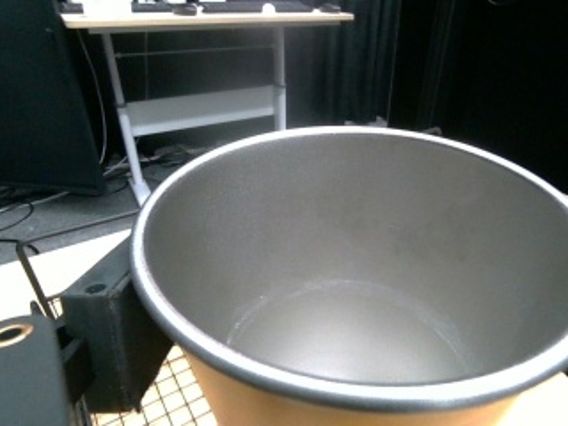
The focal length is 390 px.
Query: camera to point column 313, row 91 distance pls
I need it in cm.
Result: 236 centimeters
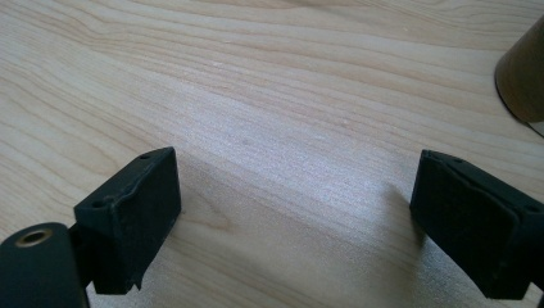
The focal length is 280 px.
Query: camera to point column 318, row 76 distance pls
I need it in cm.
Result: 13 centimeters
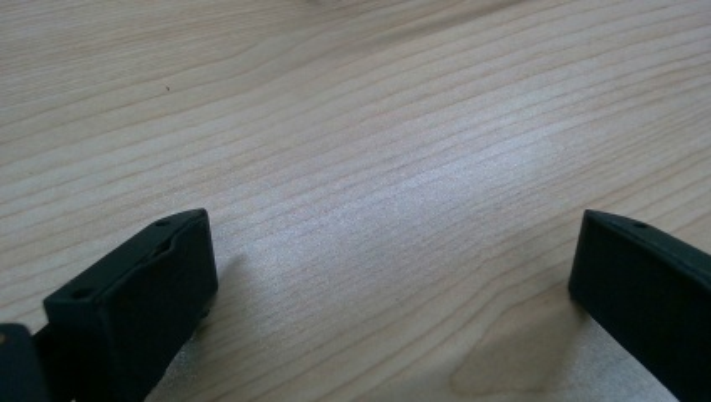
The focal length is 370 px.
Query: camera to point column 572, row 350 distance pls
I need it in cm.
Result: 9 centimeters
